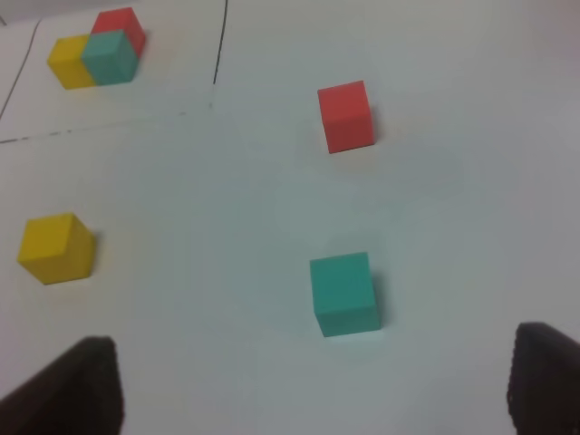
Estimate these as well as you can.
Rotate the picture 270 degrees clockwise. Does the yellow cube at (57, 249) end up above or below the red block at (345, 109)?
Below

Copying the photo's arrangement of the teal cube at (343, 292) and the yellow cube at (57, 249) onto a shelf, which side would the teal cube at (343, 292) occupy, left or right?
Right

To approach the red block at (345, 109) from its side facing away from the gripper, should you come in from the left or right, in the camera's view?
Right

